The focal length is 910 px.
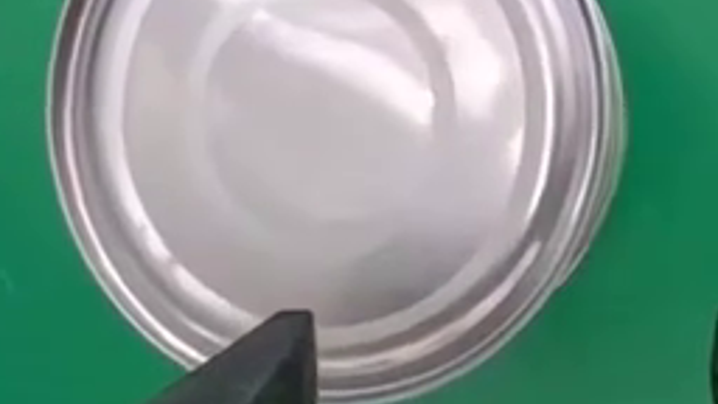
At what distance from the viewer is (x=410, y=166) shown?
0.407 feet

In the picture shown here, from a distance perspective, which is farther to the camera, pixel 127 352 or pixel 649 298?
pixel 127 352

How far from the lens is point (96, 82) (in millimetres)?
142

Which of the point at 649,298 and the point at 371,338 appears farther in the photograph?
the point at 649,298

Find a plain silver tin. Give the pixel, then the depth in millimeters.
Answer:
(335, 102), 128 millimeters

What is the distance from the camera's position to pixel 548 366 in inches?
7.20

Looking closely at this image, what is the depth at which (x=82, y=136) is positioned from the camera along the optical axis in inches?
5.65

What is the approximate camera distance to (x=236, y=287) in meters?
0.135

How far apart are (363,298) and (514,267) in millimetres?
22

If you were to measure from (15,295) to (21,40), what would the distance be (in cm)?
6.1

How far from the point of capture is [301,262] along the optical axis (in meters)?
0.131

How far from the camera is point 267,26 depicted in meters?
0.131

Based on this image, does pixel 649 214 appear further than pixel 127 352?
No

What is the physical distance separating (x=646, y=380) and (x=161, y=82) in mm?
108

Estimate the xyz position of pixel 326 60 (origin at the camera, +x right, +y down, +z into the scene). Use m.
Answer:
(-0.004, -0.020, 0.128)

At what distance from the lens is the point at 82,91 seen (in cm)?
14.3

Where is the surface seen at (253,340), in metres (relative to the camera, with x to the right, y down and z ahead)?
(-0.011, 0.014, 0.096)
